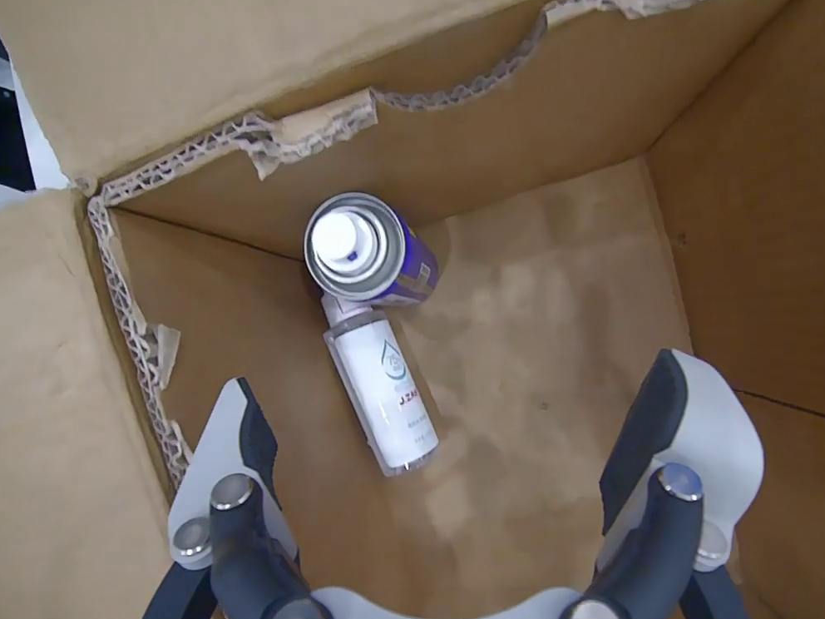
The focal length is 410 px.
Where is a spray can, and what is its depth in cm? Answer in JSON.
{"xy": [361, 251], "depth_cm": 15.3}
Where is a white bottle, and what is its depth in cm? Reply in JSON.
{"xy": [364, 349], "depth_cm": 22.2}
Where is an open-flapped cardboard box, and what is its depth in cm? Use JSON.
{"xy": [645, 126], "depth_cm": 18.9}
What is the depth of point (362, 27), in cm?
9.6
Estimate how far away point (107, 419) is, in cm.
11.4
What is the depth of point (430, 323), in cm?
26.2
